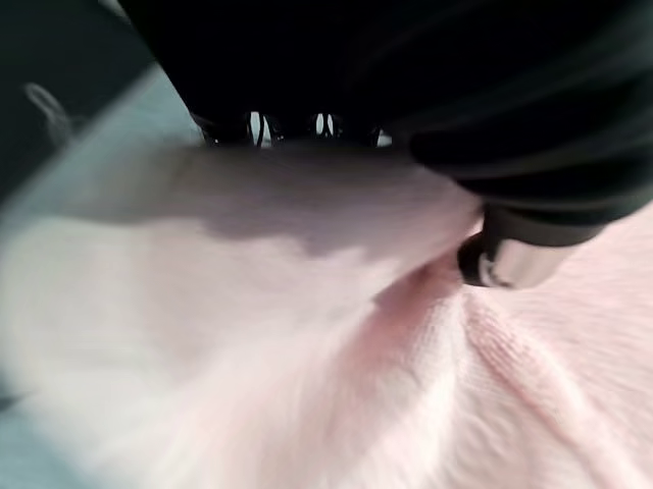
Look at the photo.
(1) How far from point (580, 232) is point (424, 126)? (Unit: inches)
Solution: Somewhere around 1.9 inches.
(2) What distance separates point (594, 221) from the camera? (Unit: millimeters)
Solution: It's about 71 millimeters away.
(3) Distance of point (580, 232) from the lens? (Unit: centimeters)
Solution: The depth is 8.2 centimeters.
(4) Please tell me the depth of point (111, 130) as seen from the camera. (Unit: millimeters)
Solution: The camera is 346 millimeters from point (111, 130).
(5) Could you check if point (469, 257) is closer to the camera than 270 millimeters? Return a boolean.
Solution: true
